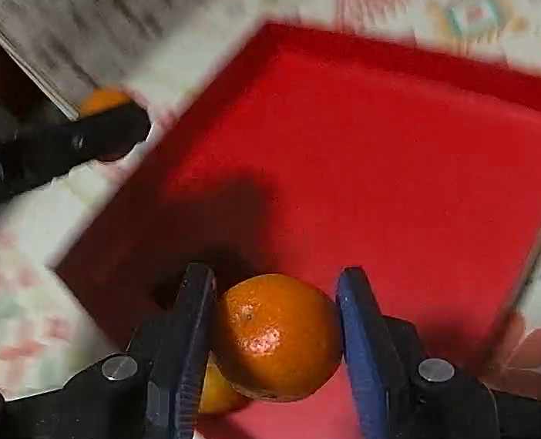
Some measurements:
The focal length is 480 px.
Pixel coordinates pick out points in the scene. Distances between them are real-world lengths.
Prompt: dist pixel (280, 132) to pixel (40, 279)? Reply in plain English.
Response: Straight line: 21 cm.

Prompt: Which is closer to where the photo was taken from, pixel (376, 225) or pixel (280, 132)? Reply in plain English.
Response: Pixel (376, 225) sits closer.

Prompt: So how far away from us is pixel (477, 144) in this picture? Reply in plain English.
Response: Somewhere near 24 cm.

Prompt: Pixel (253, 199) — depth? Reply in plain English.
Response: Estimated at 28 cm.

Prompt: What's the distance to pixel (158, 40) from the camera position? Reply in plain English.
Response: Roughly 63 cm from the viewpoint.

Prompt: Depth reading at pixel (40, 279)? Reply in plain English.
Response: Roughly 33 cm.

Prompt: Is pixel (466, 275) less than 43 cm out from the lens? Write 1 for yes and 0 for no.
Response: 1

